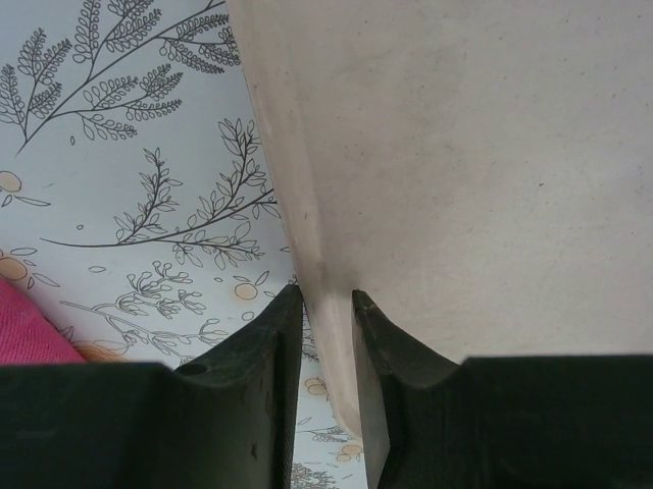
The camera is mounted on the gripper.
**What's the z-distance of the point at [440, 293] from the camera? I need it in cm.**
About 15.4cm.

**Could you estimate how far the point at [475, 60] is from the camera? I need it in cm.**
Maybe 10.5cm.

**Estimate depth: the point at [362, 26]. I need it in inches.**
4.0in, roughly.

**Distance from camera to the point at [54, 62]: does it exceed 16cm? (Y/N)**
N

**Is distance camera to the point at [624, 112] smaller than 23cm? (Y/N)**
Y

